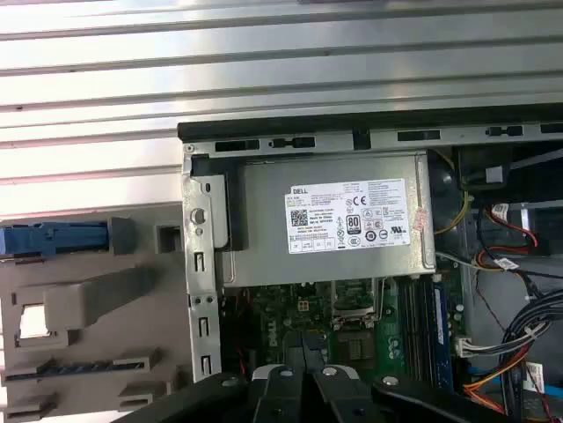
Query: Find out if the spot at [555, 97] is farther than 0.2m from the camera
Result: Yes
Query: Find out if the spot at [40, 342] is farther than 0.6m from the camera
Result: No
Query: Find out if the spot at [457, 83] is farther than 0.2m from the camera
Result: Yes
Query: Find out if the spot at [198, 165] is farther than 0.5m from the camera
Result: No
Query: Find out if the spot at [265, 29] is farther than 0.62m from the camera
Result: No
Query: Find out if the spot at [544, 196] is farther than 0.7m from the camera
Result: No
